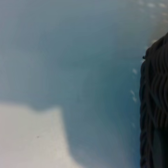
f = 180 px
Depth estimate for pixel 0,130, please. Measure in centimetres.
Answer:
About 14 cm.
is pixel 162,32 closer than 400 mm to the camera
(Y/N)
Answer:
Y.
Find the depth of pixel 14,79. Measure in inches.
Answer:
About 5 in.
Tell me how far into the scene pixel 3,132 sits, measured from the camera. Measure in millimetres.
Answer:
About 138 mm.
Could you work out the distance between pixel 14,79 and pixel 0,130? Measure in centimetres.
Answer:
About 4 cm.
